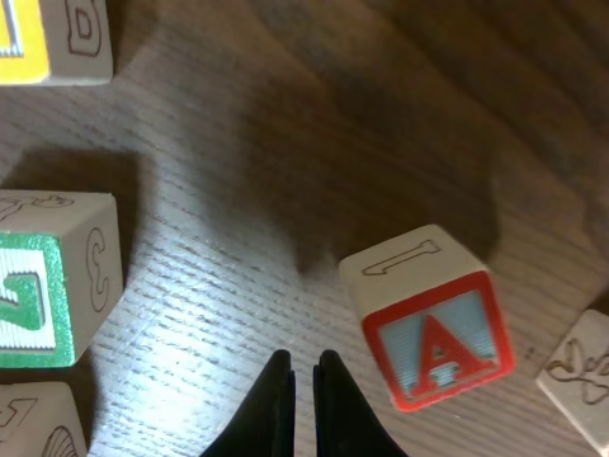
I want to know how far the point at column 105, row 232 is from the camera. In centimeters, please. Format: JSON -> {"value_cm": 9.7}
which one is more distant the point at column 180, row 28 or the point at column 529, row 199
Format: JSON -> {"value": "point at column 529, row 199"}
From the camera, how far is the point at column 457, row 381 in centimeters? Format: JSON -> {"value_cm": 9.3}
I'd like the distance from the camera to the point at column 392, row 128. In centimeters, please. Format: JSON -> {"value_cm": 10.4}
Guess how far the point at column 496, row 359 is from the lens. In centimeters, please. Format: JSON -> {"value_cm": 9.2}
